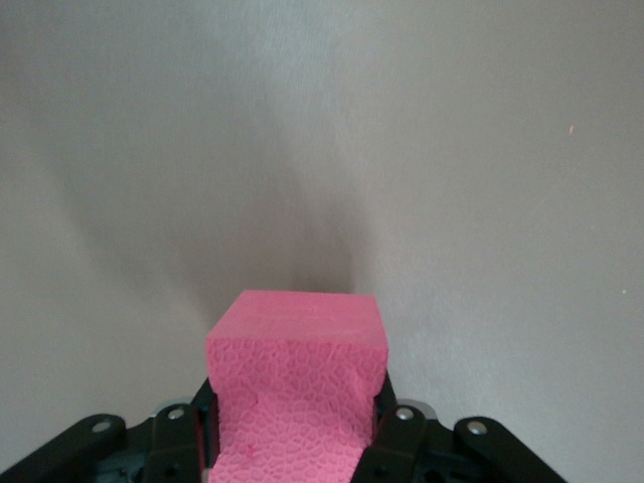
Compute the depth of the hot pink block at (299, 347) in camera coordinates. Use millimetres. 122 millimetres, roughly.
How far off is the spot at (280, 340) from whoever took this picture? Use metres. 0.122 metres or so.
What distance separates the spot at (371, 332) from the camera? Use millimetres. I'd estimate 132 millimetres.
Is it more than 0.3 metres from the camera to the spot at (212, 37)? Nope.
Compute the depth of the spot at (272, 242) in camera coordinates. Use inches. The spot at (272, 242) sits about 7.8 inches away.
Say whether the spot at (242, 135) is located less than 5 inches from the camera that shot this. Nope.
